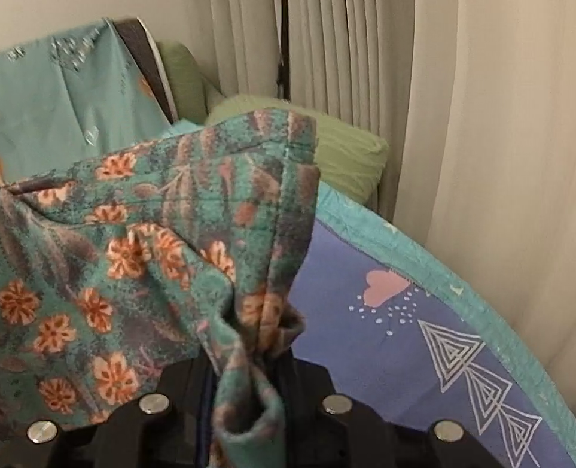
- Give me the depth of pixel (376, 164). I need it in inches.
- about 23.4 inches
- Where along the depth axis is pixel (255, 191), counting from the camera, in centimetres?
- about 9.9 centimetres
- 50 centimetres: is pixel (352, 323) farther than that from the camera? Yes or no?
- no
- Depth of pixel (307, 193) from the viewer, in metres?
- about 0.097 metres
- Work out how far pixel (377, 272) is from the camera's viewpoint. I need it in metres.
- about 0.422 metres
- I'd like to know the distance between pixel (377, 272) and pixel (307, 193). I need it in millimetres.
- about 345 millimetres
